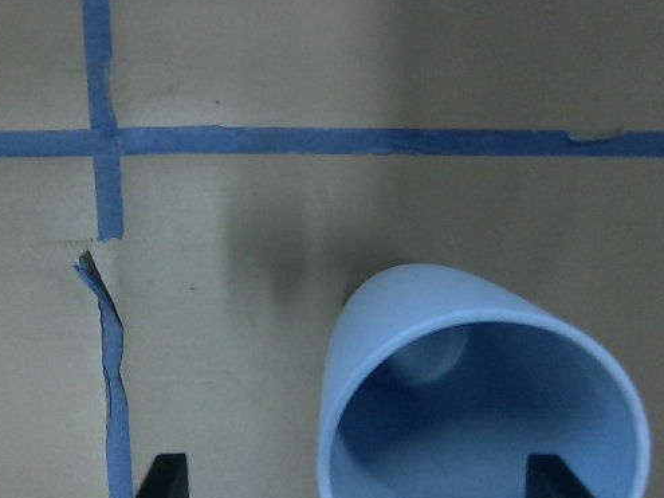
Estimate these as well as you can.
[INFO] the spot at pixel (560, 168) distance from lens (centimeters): 24
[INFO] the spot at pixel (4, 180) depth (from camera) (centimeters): 23
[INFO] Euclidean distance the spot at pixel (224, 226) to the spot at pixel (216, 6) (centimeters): 8
